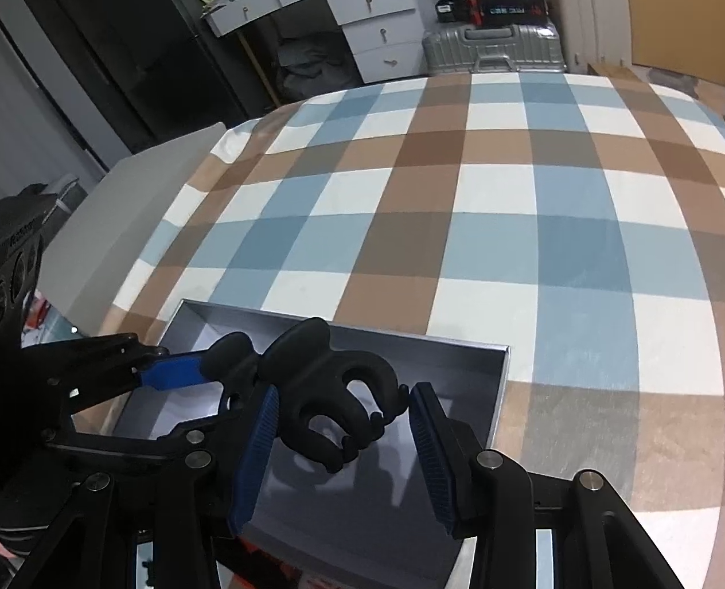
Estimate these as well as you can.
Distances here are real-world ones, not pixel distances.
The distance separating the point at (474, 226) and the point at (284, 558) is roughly 23 cm.
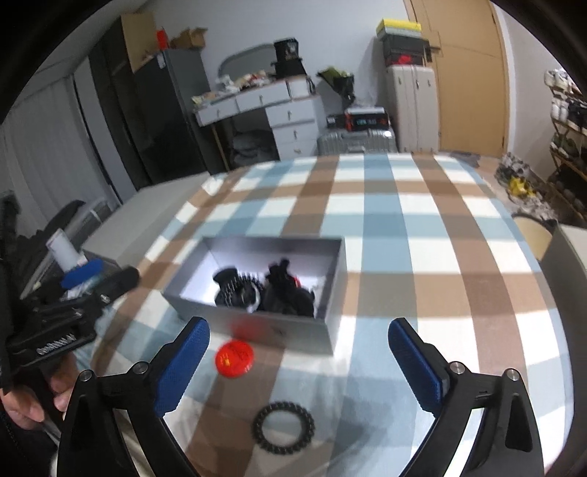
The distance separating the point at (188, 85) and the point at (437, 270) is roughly 213 cm.
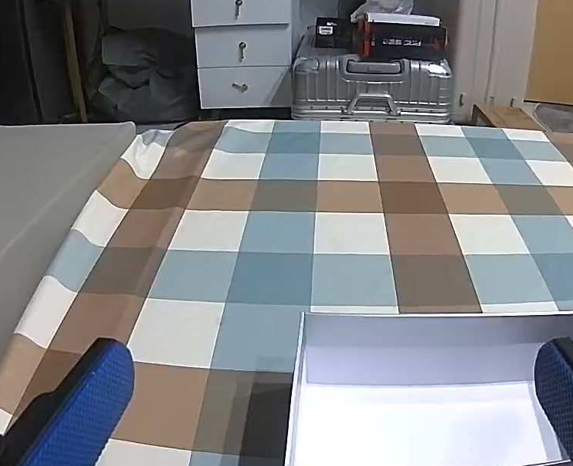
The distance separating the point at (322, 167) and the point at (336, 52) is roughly 94 cm.
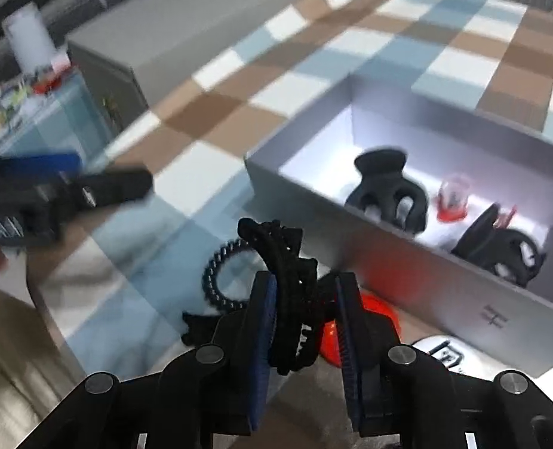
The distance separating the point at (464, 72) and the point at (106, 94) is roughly 52 cm.
